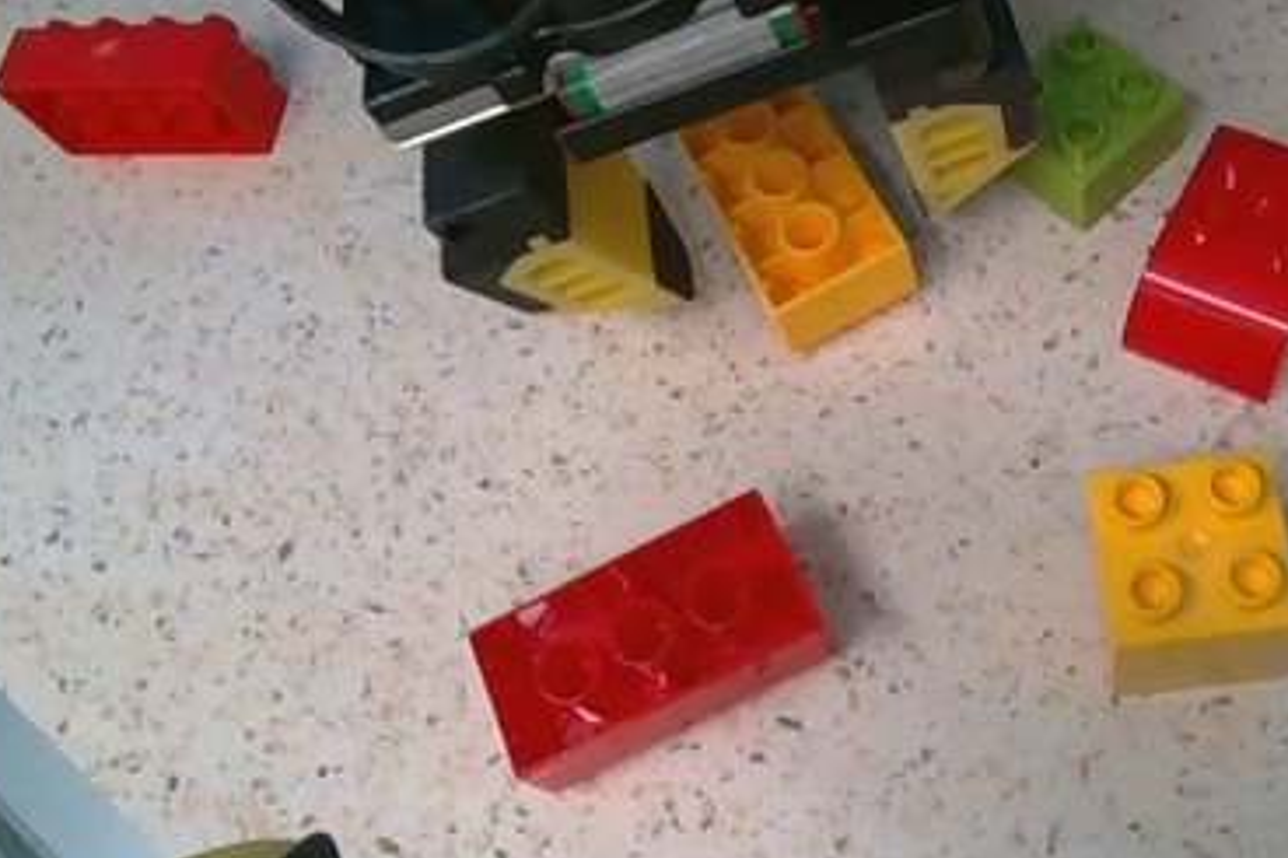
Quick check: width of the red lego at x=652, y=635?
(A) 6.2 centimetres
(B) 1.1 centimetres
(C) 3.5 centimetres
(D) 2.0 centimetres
C
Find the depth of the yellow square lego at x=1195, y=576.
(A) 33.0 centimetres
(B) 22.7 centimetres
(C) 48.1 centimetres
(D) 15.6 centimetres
B
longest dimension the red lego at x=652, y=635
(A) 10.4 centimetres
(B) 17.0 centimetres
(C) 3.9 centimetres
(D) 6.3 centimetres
D
